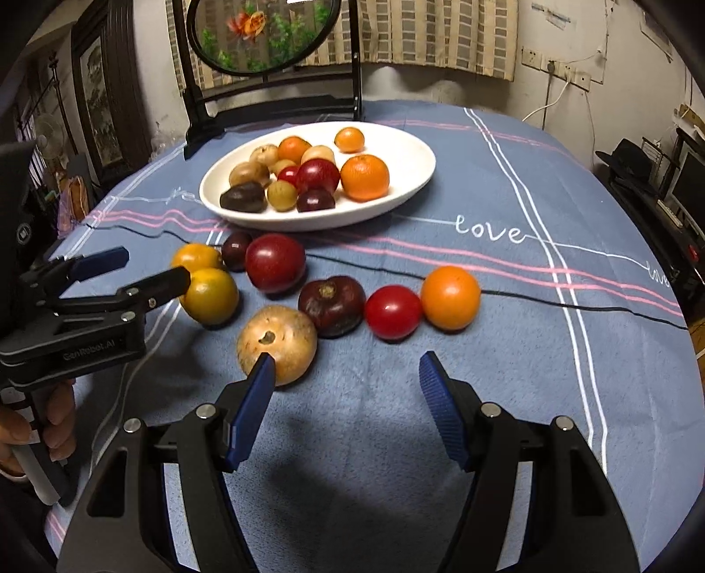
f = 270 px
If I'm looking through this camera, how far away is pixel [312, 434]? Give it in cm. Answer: Its depth is about 12.3 cm.
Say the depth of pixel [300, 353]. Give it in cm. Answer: The camera is 13.2 cm from pixel [300, 353].
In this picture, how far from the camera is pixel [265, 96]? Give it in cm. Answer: About 95.0 cm.
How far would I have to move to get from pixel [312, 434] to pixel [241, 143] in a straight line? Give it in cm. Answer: Around 46.1 cm.
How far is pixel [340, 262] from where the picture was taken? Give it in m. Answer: Estimated at 0.203 m.
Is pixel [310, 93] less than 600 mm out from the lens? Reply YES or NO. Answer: NO
